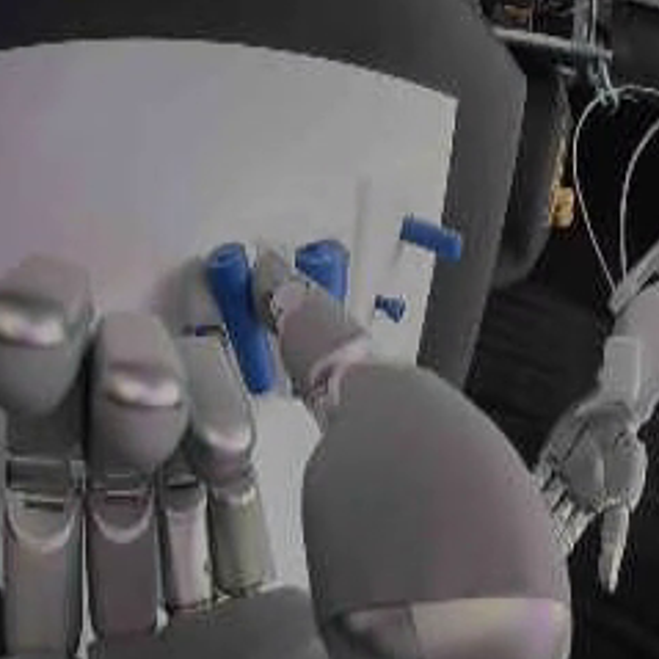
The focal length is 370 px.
deeper object, point <337, 15> vs point <525, 213> ... point <525, 213>
point <122, 130> depth estimate ... 10.5 centimetres
Euclidean point <122, 130>–point <525, 213> ... 151.5 centimetres
